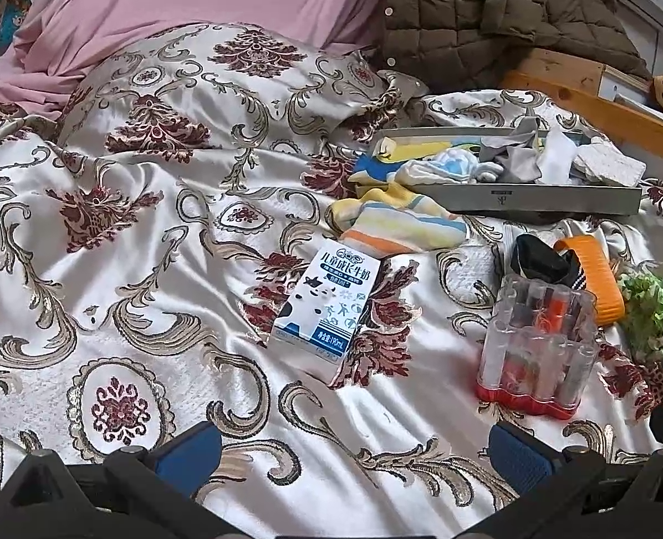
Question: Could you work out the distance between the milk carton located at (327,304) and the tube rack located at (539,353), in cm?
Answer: Around 15.0 cm.

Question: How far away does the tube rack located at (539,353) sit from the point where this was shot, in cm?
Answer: Around 23.3 cm.

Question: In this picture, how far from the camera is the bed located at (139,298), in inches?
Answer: Around 11.8 in.

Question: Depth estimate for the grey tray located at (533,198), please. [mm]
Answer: Around 431 mm.

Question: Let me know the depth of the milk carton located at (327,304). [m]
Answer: Around 0.297 m.

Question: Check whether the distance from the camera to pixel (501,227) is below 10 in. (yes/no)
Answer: No.

